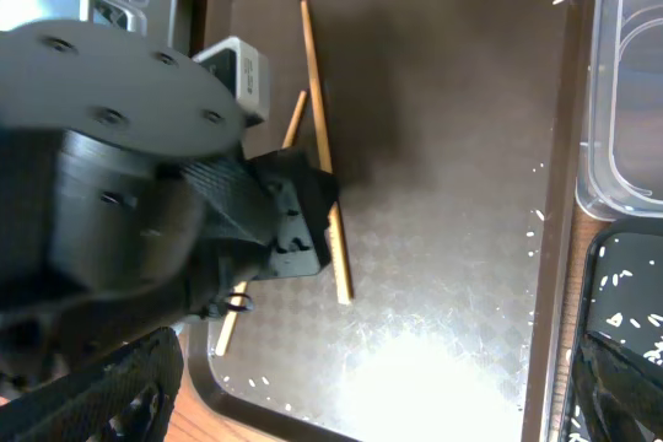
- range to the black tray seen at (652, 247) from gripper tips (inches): 8.2
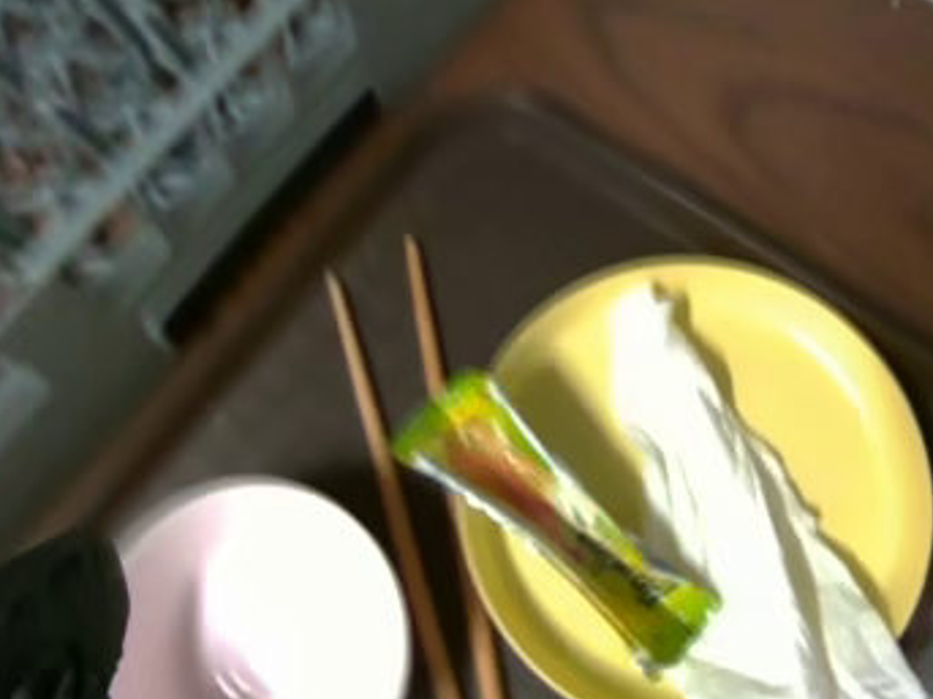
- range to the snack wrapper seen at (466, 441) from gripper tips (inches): 10.0
